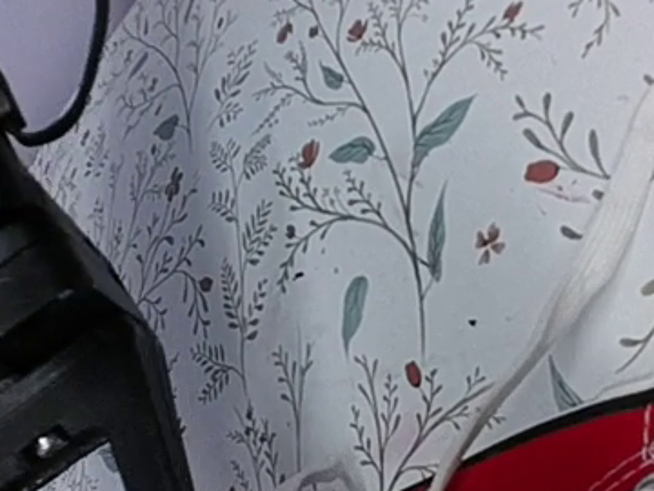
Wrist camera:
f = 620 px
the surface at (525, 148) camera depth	172 millimeters
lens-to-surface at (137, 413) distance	103 millimeters
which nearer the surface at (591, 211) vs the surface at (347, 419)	the surface at (591, 211)
